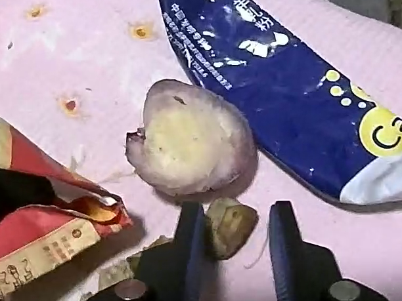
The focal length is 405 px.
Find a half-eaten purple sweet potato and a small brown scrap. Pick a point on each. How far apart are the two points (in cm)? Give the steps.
Half-eaten purple sweet potato: pixel (191, 138), depth ~ 13.8 cm
Small brown scrap: pixel (230, 226), depth ~ 12.1 cm
Difference in the image plane ~ 3.0 cm
Depth difference = 13.8 - 12.1 = 1.7 cm
Total distance = sqrt(difference in the image plane**2 + depth difference**2) = sqrt(3.0**2 + 1.7**2) = 3.4 cm
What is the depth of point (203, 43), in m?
0.167
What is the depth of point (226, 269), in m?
0.120
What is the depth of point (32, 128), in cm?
15.8
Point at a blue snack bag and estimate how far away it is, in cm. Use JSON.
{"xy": [287, 99], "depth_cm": 14.9}
